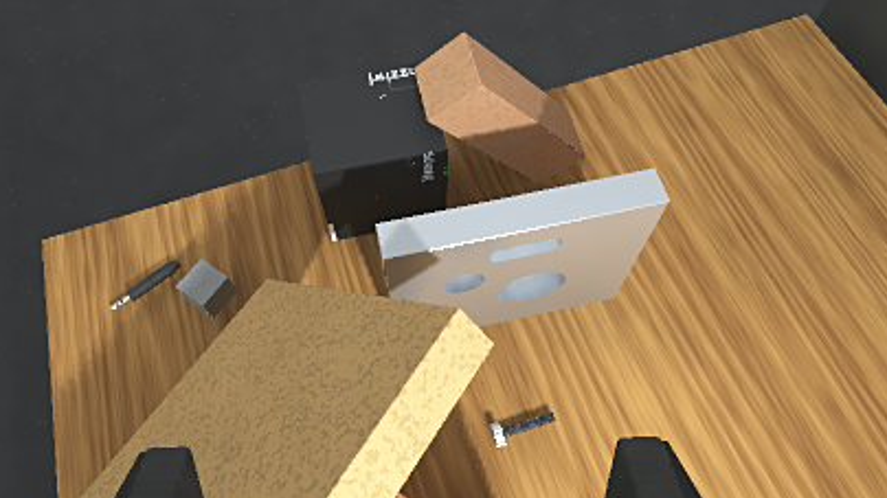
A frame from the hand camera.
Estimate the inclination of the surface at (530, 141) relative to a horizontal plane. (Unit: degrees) Roughly 90 degrees.
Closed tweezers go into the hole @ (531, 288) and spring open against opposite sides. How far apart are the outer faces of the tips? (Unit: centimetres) Roughly 4.1 cm.
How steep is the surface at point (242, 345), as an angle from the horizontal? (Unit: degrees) Roughly 48 degrees.
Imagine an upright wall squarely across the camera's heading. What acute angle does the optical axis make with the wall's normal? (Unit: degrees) Roughly 64 degrees.
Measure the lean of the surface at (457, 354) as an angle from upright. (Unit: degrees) Roughly 48 degrees.
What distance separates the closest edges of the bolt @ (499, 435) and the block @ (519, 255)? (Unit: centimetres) Roughly 6.2 cm.
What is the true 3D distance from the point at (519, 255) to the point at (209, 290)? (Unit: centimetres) Roughly 20.6 cm.
